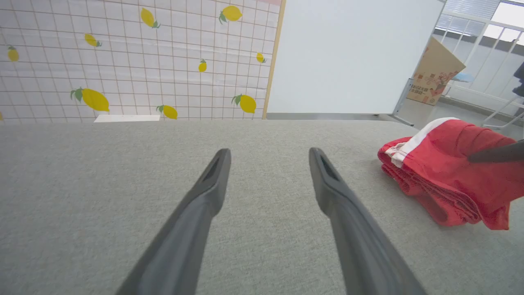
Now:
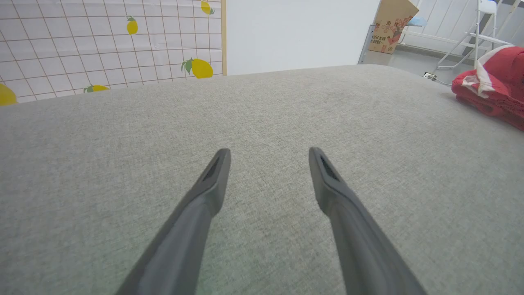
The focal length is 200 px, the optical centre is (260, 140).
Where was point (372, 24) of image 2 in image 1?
[411, 78]
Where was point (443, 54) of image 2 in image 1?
[491, 112]
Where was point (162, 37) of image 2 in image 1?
[222, 76]
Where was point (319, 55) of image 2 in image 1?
[354, 101]
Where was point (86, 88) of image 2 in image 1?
[159, 107]
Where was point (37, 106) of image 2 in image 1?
[153, 128]
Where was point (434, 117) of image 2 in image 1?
hidden
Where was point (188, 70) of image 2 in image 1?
[237, 103]
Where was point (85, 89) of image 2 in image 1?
[158, 107]
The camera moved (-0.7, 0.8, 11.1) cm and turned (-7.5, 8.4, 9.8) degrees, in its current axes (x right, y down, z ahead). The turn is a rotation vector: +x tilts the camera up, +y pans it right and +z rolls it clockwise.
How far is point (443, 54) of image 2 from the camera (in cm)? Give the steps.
In image 1: (491, 112)
Lens distortion: too large to triangulate
Depth by eye ≈ 284.0 cm
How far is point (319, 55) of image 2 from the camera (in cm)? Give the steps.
In image 1: (354, 101)
Lens distortion: small
Corrected for the turn = (354, 101) rotated by (7.5, -8.4, -9.8) degrees = (313, 63)
Shift in y = 63 - 55 = 8 px, too small to triangulate
Depth by eye ≈ 124.0 cm
